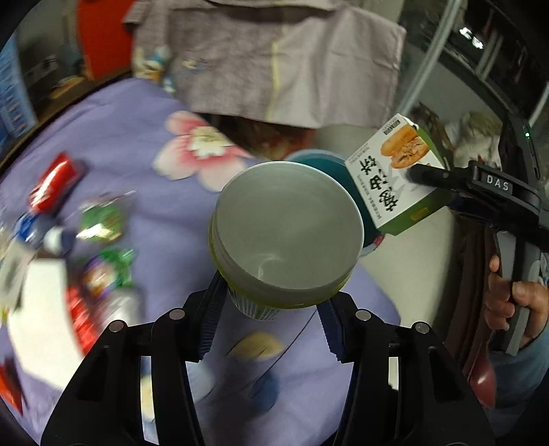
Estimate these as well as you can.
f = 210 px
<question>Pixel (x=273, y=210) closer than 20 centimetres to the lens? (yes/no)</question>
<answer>yes</answer>
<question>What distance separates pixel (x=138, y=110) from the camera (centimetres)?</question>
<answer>Looks like 27.8 centimetres.</answer>
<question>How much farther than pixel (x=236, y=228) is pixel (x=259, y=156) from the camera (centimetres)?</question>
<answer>Pixel (x=259, y=156) is farther by 92.4 centimetres.</answer>
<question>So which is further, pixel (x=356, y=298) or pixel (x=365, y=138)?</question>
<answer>That's pixel (x=365, y=138).</answer>
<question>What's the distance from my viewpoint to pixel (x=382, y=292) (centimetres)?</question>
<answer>Around 22.1 centimetres.</answer>
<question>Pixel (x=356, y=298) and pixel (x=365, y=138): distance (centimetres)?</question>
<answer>About 138.1 centimetres.</answer>
